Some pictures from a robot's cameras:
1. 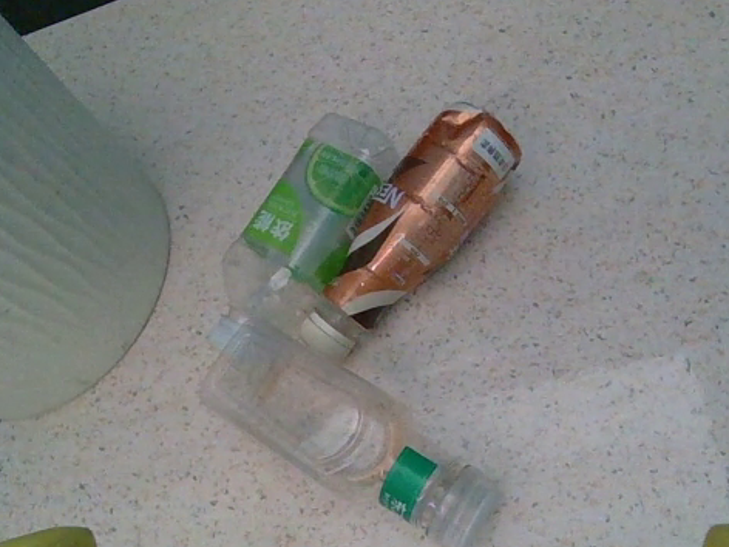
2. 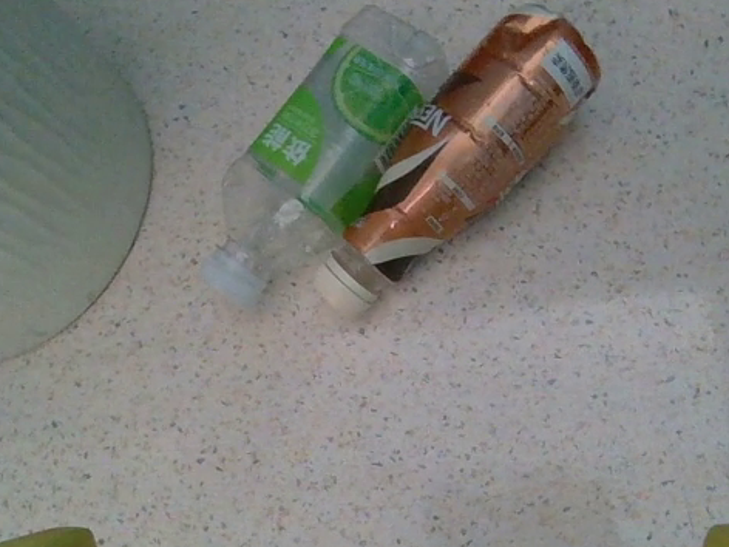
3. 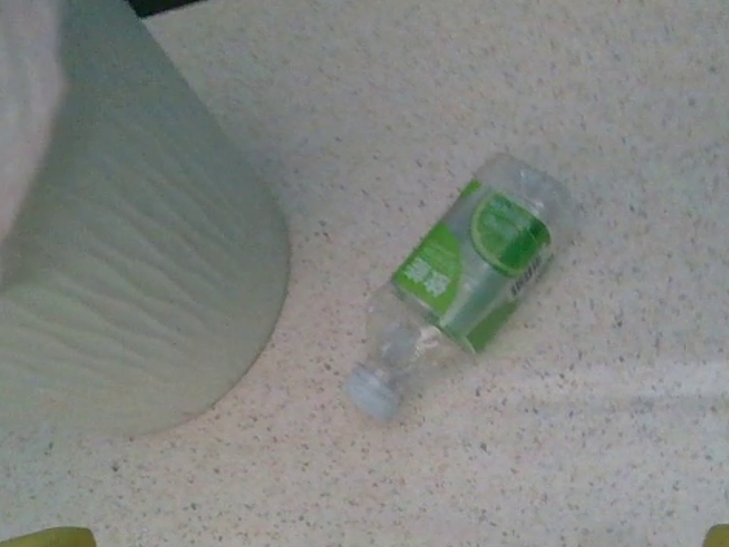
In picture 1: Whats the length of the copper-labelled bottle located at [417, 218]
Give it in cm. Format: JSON {"value_cm": 13.4}
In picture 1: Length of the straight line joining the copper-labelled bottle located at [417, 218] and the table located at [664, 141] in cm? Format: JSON {"value_cm": 16.7}
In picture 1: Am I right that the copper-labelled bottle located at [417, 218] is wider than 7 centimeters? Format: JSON {"value": false}
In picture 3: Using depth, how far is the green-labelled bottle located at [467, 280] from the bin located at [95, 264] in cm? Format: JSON {"value_cm": 17.5}
